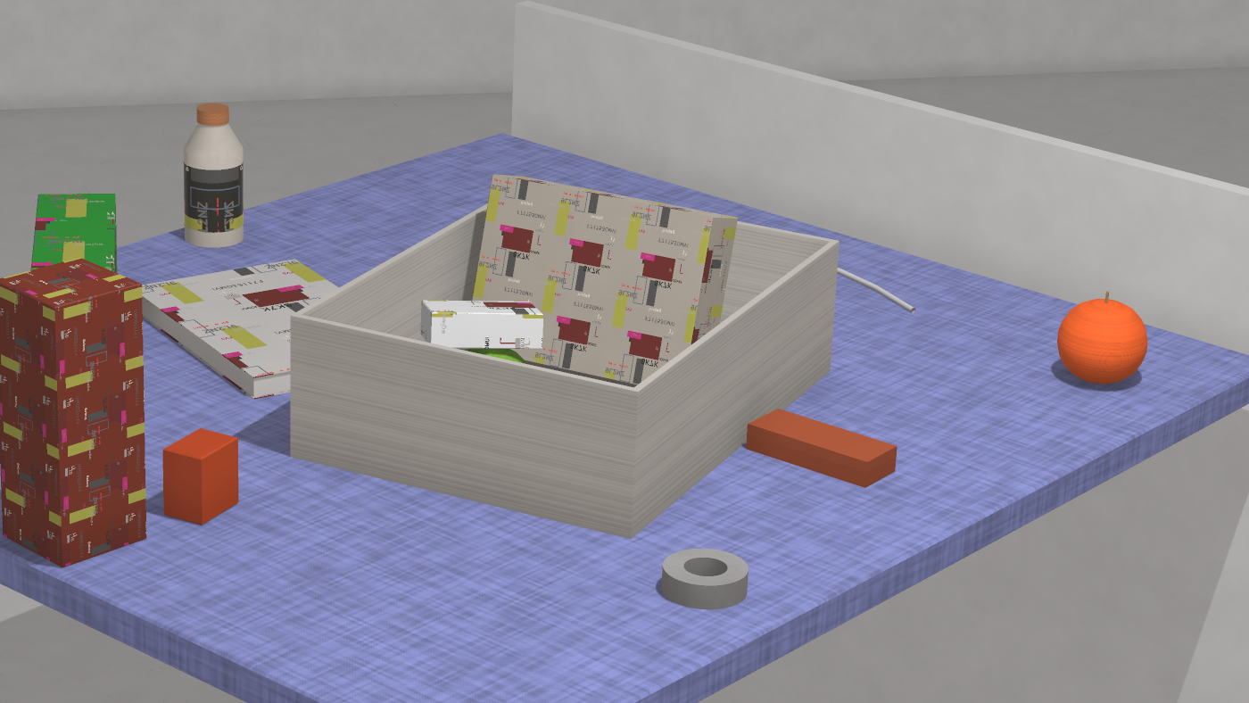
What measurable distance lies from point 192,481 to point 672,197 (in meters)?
0.91

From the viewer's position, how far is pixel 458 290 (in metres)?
2.56

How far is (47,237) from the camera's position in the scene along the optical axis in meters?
2.59

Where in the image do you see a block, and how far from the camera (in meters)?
(822, 448), 2.369 meters

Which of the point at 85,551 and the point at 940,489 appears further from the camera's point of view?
the point at 940,489

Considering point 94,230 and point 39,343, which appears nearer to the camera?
point 39,343

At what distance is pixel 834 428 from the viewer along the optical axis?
7.895ft

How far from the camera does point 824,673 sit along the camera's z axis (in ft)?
10.27

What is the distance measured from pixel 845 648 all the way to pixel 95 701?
864mm

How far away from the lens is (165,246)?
2.81m

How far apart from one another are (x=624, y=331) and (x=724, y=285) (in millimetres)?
96

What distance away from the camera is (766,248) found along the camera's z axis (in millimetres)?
2567

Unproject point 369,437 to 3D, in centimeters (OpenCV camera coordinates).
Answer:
(-19.9, 6.7, 232.3)

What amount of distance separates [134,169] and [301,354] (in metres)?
2.88

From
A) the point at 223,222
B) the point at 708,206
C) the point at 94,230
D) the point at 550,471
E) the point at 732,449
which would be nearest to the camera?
the point at 550,471

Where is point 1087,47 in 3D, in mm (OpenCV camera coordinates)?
(925, -606, 5942)

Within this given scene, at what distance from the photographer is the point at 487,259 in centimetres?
253.6

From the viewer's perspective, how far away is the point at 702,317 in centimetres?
247.6
